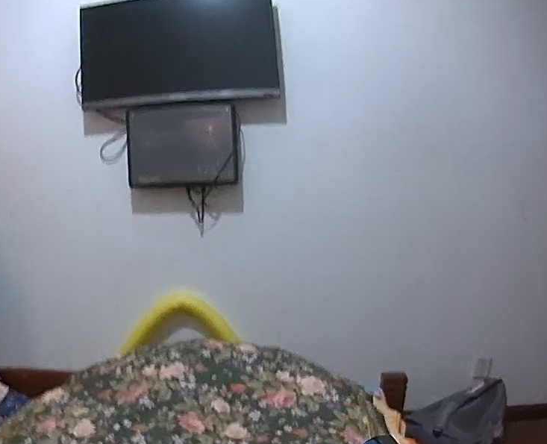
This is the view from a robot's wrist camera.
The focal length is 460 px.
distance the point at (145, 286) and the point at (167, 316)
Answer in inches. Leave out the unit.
5.8

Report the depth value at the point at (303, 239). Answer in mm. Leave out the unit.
1713

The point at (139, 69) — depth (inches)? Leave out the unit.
62.5

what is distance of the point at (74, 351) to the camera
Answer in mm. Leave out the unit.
1701

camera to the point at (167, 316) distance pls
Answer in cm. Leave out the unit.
168.4

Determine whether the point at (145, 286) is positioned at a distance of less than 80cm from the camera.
No

